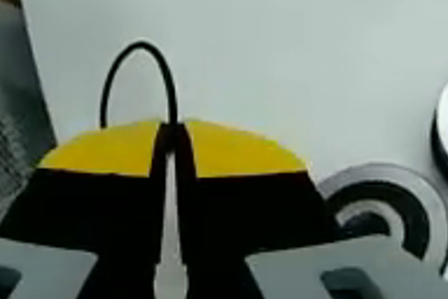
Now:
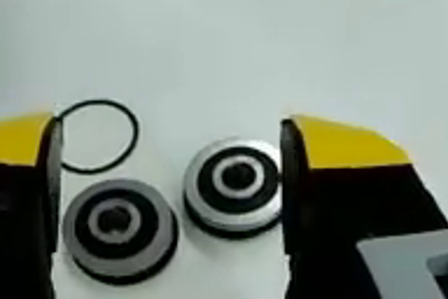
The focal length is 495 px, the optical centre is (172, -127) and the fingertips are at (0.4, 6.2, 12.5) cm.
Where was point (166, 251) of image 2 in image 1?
[446, 244]
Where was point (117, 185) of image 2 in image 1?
[347, 180]
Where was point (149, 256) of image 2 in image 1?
[436, 254]
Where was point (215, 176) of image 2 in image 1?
out of view
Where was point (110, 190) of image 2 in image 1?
[337, 188]
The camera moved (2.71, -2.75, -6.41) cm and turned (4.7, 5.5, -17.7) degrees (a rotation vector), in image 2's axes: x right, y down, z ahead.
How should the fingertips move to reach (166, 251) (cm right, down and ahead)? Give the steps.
Same point in image 1: (446, 244)
Lens distortion: too large to triangulate
Depth by eye ~ 14.0 cm
Right of the camera ~ -0.2 cm
Down from the camera ~ 13.6 cm
Offset = (right, down, depth) - fingertips = (-0.2, 13.6, 14.0) - (0.4, 6.2, 12.5) = (-0.6, 7.4, 1.5) cm
Between the fingers? no
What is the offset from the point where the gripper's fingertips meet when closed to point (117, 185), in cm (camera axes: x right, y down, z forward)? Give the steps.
Same point in image 1: (347, 180)
Lens distortion: too large to triangulate
Depth by eye ~ 16.4 cm
Right of the camera ~ -2.1 cm
Down from the camera ~ 12.1 cm
Offset = (right, down, depth) - fingertips = (-2.1, 12.1, 16.4) - (0.4, 6.2, 12.5) = (-2.5, 5.9, 3.9) cm
Between the fingers? no
